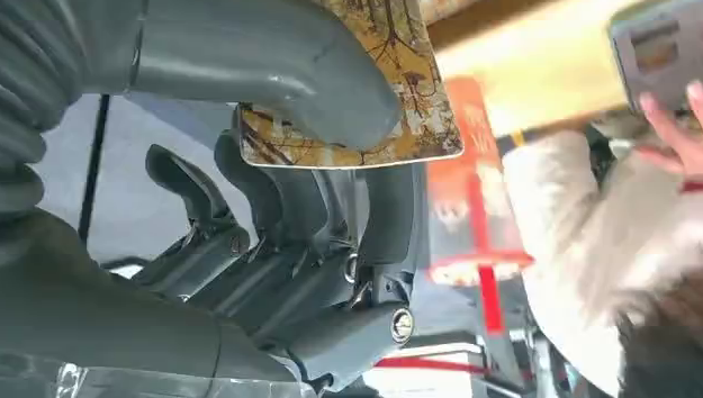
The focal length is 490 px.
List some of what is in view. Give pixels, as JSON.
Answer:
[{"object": "card", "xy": [417, 99]}]

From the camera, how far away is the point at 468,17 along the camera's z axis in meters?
0.398

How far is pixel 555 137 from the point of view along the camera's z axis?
70.7cm

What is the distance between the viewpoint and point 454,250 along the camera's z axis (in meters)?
0.387

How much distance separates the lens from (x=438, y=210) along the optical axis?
40.4cm

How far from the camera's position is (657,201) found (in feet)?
2.048

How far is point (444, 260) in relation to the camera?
1.276ft

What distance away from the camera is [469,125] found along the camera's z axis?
0.418 m

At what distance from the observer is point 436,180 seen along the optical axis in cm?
41.3

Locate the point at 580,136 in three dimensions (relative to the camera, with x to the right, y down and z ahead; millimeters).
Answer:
(343, -93, 712)
